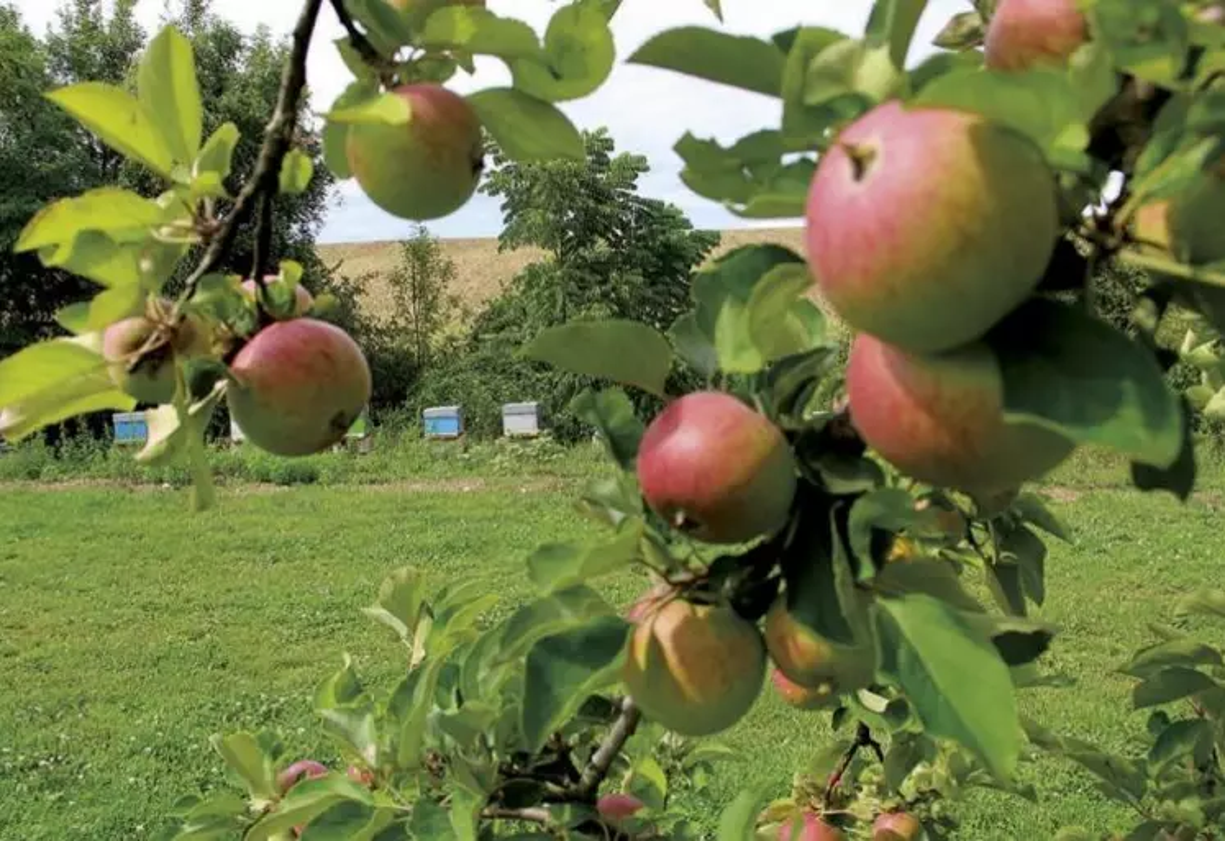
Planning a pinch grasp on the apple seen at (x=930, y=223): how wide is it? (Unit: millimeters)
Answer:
It measures about 74 millimeters.
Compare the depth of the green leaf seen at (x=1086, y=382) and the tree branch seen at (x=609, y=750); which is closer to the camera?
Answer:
I'd say the green leaf.
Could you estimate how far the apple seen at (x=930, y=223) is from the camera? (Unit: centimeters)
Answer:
About 53.6 centimeters.
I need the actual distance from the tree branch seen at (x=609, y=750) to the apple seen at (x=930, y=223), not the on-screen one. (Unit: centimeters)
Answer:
~38.7 centimeters
